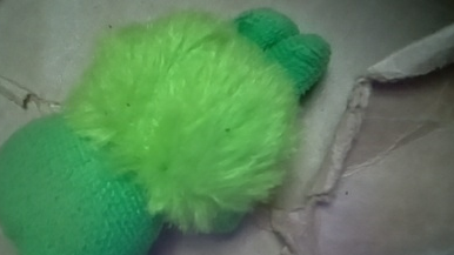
Query: What's the green plush toy's width? Give it in cm. Digits only.
Result: 4.1
Query: what depth is the green plush toy at
Give it in cm. Digits only.
Result: 6.6
